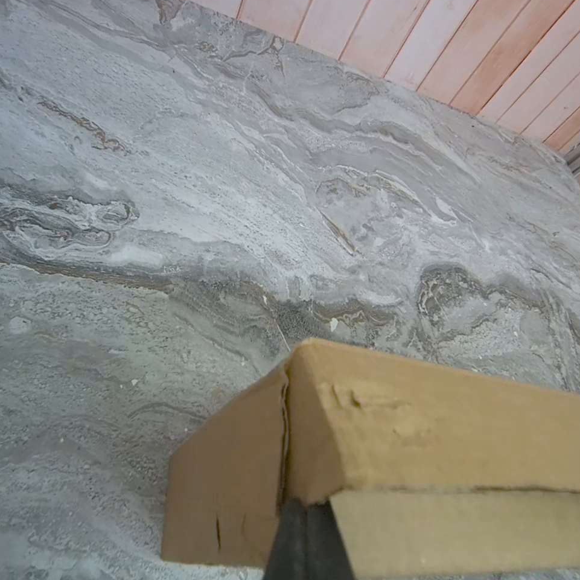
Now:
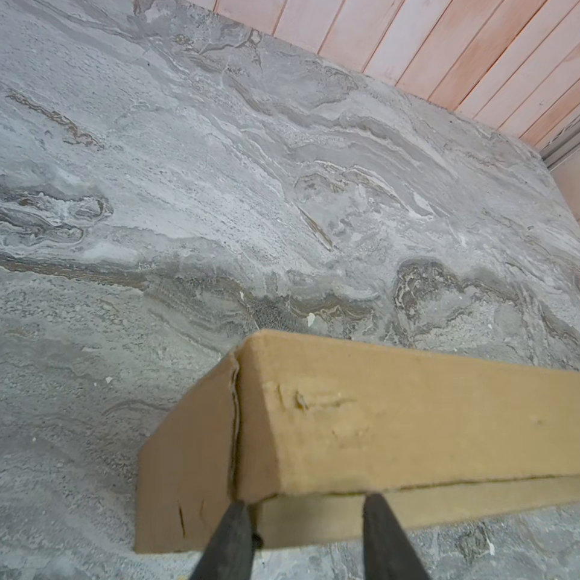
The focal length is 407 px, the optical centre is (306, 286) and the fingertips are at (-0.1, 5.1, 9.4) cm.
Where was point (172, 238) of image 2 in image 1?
[196, 241]
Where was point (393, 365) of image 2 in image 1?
[445, 379]
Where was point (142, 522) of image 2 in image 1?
[170, 528]
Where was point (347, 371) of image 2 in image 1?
[399, 379]
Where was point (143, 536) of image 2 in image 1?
[170, 543]
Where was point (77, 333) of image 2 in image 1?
[104, 335]
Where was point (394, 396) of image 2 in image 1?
[451, 405]
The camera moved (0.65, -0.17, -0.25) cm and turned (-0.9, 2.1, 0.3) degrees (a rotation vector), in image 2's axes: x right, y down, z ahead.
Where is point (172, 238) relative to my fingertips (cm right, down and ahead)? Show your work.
Match in image 1: (196, 241)
Lens distortion: small
Corrected for the turn = (196, 241) rotated by (0.9, -2.1, -0.3) degrees = (179, 235)
Disparity in x = 179 - 172 = 7 px, too small to triangulate
Estimated depth ~ 31.3 cm
Right of the camera ~ -10.3 cm
Down from the camera ~ -3.5 cm
Offset = (right, down, depth) - fingertips = (-10.3, -3.5, 31.3) - (-0.1, 5.1, 9.4) = (-10.2, -8.6, 21.9) cm
Is that point where the fingertips would close? no
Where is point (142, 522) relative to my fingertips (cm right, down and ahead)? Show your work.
Match in image 1: (170, 528)
Lens distortion: small, but non-square pixels can throw off triangulation
Estimated depth ~ 20.6 cm
Right of the camera ~ -8.3 cm
Down from the camera ~ 11.1 cm
Offset = (right, down, depth) - fingertips = (-8.3, 11.1, 20.6) - (-0.1, 5.1, 9.4) = (-8.2, 6.0, 11.2) cm
Is that point where the fingertips would close? no
